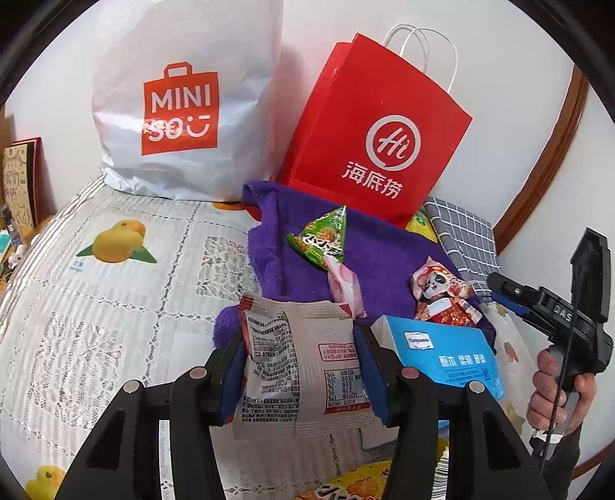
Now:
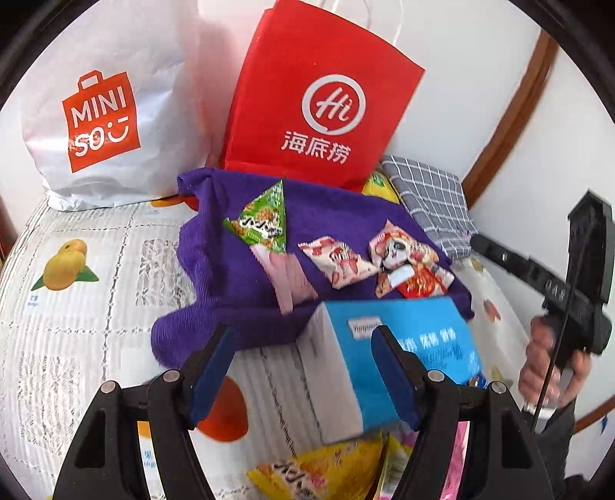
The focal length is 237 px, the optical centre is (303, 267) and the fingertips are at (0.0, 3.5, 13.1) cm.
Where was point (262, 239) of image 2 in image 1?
[324, 256]
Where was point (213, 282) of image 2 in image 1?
[282, 284]
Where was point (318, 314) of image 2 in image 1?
[378, 323]
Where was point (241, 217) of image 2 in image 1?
[303, 234]
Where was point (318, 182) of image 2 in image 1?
[369, 213]
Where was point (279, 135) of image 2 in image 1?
[342, 164]
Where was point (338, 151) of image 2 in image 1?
[391, 186]
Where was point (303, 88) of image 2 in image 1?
[369, 123]
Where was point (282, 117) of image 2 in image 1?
[347, 147]
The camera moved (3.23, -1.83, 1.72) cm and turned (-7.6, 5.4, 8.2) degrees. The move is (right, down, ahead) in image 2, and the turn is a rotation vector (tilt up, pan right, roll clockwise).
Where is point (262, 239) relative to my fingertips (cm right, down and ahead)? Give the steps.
Match in image 1: (324, 256)
Lens distortion: small
Without the rotation = (324, 256) rotated by (7.6, -5.4, -8.2) degrees = (298, 223)
Parallax in x = 298 - 262 = 36 px
Pixels from centre = 298 - 303 = -5 px
Depth = (focal length × move right - pixels from centre × move ahead) / parallax = (237 × 3.23 - (-5) × 1.72) / 36 = (765.51 - (-8.6)) / 36 = 774.11 / 36 = 21.5 cm
Right of the camera = (x - centre x) × depth / focal length = (262 - 303) × 21.5 / 237 = -3.7 cm
Down from the camera = (y - centre y) × depth / focal length = (239 - 267) × 21.5 / 237 = -2.5 cm
From the fingertips = (right, down, depth) - fingertips = (-3.7, -2.5, 21.5) - (0.0, 3.5, 13.1) = (-3.7, -6.0, 8.4) cm
Would the fingertips close on that exact spot? no
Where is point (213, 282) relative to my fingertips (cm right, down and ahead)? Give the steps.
Match in image 1: (282, 284)
Lens distortion: too large to triangulate
Depth by eye ≈ 16.0 cm
Right of the camera ≈ -6.4 cm
Down from the camera ≈ 1.0 cm
From the fingertips = (right, down, depth) - fingertips = (-6.4, 1.0, 16.0) - (0.0, 3.5, 13.1) = (-6.4, -2.5, 2.9) cm
Would the fingertips close on that exact spot? no
